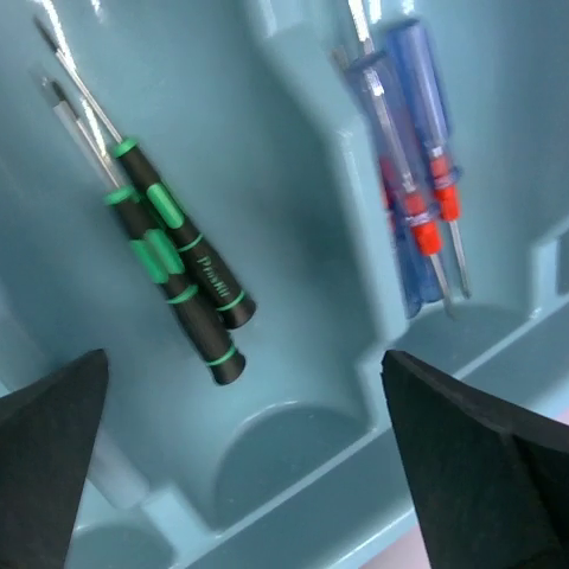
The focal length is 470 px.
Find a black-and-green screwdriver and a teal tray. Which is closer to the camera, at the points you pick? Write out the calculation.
Black-and-green screwdriver: at (153, 248), depth ≈ 19.6 cm
Teal tray: at (282, 157), depth ≈ 17.4 cm
Comparison: 17.4 < 19.6
Answer: teal tray
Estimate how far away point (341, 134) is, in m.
0.147
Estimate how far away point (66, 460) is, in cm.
11.5
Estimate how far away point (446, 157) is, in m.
0.231
